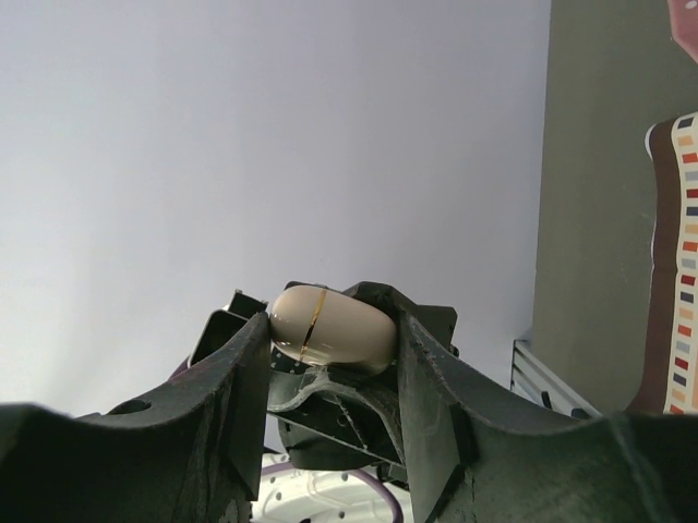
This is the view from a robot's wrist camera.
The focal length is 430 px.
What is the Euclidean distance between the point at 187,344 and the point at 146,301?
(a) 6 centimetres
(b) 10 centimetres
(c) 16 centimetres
b
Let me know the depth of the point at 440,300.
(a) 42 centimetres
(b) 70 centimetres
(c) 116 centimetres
b
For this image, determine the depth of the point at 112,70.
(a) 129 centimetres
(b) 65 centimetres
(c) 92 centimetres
b
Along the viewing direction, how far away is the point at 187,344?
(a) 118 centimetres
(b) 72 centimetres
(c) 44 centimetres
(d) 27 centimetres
b
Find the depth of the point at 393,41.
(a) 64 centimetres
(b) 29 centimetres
a
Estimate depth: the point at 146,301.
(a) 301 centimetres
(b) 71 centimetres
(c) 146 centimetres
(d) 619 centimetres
b
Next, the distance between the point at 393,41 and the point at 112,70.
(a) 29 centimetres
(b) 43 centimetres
b
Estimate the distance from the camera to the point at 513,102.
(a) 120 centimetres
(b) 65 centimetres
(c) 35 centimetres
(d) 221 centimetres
b
